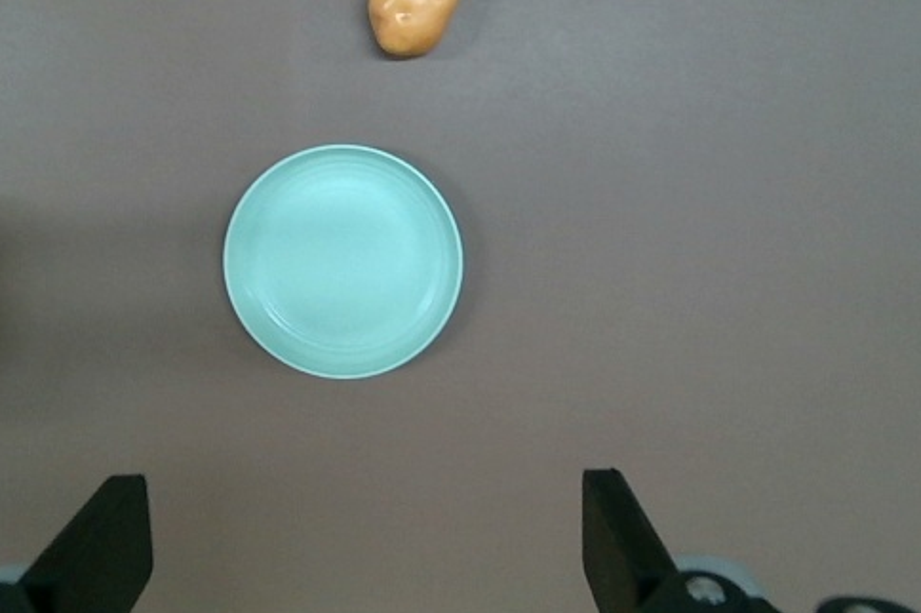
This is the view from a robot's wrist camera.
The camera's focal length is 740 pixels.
Input: the plate at (x=341, y=238) how wide
Output: Roughly 198 mm
